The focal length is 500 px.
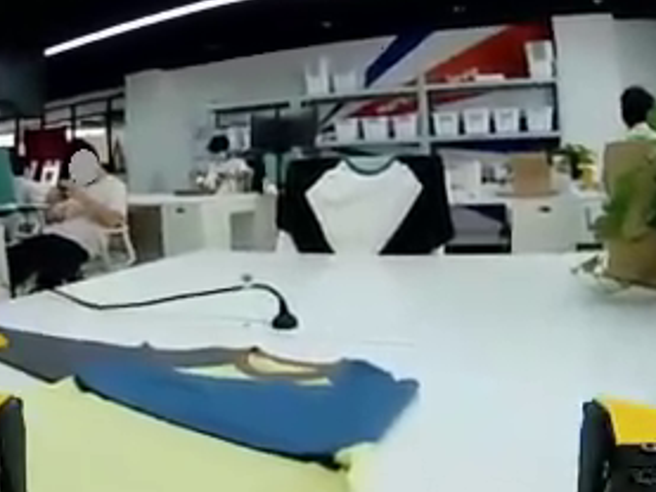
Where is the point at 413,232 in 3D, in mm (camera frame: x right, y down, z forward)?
(218, -31, 1270)

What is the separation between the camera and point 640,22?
14.085ft

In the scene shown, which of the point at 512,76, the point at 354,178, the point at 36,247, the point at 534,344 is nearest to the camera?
the point at 534,344

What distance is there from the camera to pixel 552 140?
465.1cm

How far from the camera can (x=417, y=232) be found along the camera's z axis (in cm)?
126.4

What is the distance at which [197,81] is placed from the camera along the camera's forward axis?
585.4cm

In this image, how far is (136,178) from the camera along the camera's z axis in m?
6.08

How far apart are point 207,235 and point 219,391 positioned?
3.38 metres

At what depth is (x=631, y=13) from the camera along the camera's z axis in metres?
4.41

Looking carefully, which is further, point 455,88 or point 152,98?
point 152,98

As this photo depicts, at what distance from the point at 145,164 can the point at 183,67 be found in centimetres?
135.6

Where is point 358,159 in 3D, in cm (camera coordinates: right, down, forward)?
(8.7, -24.0, 138.0)

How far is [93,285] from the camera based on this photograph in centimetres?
95.0

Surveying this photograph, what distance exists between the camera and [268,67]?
18.473ft

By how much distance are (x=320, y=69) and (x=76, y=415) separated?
547.8 centimetres

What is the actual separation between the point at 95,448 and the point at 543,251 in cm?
287.0

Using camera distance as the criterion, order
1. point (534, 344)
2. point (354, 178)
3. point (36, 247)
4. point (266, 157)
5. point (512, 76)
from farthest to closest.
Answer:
1. point (512, 76)
2. point (266, 157)
3. point (36, 247)
4. point (354, 178)
5. point (534, 344)

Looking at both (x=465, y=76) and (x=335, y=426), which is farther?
(x=465, y=76)

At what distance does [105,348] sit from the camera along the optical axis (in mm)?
594

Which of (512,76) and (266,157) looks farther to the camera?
(512,76)

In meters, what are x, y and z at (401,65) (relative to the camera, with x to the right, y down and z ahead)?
(0.835, -1.995, 5.259)

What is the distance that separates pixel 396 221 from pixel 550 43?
14.487 ft

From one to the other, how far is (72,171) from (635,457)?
116.69 inches
